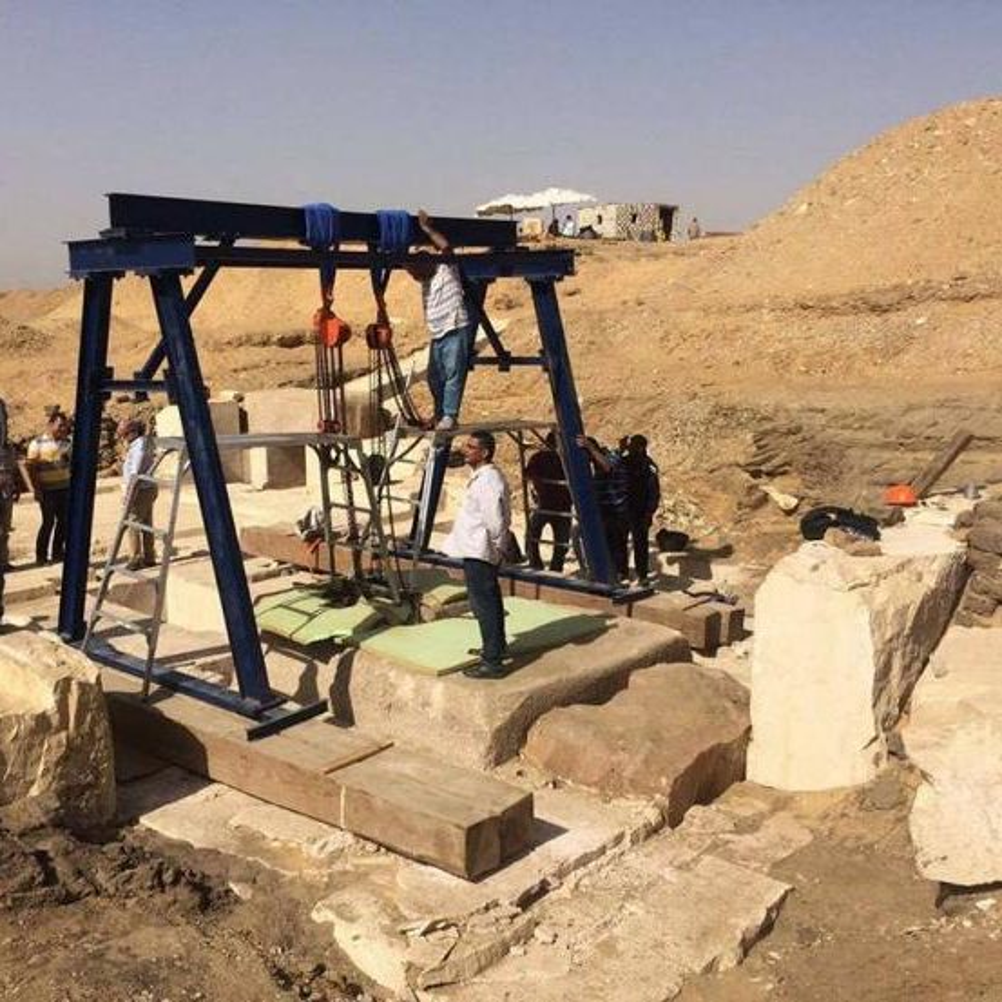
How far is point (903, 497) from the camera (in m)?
10.336
